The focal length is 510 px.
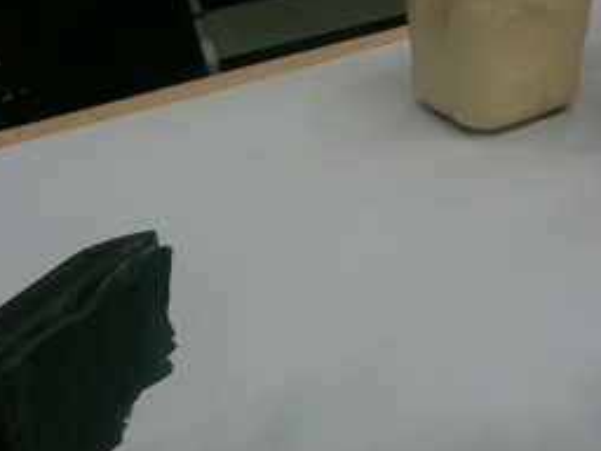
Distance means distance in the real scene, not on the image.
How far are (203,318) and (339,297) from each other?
0.055m

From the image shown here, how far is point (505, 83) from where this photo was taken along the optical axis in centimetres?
26.2

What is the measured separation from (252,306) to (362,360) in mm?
55

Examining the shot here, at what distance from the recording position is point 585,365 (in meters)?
0.156

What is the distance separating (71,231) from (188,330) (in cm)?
11.3

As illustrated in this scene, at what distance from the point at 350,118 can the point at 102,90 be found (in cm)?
155.6

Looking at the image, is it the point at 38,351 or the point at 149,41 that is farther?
the point at 149,41

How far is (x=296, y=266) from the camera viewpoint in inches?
8.83

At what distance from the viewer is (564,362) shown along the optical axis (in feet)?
0.519

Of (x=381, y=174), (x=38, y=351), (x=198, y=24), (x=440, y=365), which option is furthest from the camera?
(x=198, y=24)

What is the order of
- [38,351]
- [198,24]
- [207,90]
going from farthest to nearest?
[198,24] → [207,90] → [38,351]

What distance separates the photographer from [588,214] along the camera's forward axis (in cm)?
21.4

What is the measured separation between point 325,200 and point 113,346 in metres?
0.191

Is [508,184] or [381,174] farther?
[381,174]

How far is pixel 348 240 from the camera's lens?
0.231m

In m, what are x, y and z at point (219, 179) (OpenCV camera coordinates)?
(-0.045, -0.026, 0.299)

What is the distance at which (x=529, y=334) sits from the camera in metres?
0.170

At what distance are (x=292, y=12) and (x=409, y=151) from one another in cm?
157.3

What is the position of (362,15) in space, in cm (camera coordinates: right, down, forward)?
(22.1, -73.2, 177.3)

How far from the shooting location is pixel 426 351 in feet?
0.572

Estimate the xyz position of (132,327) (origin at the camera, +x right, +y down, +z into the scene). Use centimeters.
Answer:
(-2.5, 1.6, 8.2)

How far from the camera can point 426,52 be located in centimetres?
29.1

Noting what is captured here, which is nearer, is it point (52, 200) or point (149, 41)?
point (52, 200)
